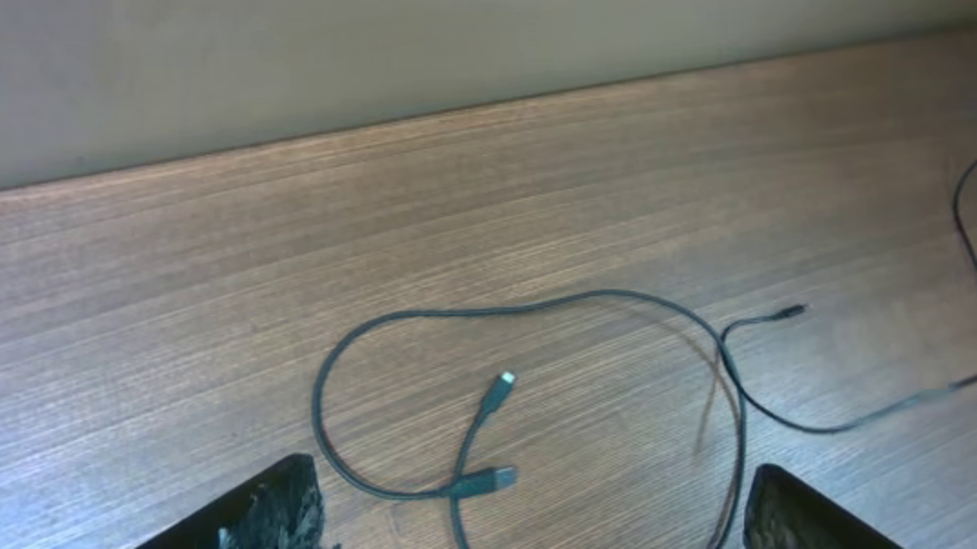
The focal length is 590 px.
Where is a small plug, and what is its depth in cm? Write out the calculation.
Pixel: (486, 480)
Endpoints: (451, 490), (516, 473)
Size in the image = √((516 − 451)² + (490 − 473)²) = 67 px
Actual size ≈ 4.3 cm
Distance from the camera = focal length × actual size / size in the image = 590 × 4.3 / 67 = 37.9 cm
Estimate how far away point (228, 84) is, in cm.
39.8
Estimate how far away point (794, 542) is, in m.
0.081
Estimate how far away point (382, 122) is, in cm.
48.2
